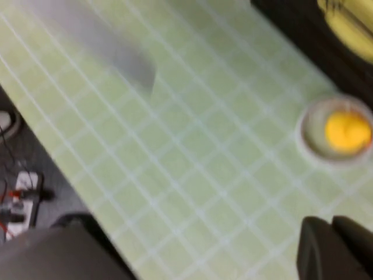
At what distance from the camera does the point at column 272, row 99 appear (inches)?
approx. 18.4in
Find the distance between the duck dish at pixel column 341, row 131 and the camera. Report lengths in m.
approx. 0.430m
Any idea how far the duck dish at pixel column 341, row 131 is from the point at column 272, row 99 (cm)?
approx. 9.3cm
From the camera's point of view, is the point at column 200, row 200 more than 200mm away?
yes
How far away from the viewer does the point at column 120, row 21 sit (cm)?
approx. 51.2cm
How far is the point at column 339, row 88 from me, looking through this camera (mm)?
approx. 456mm
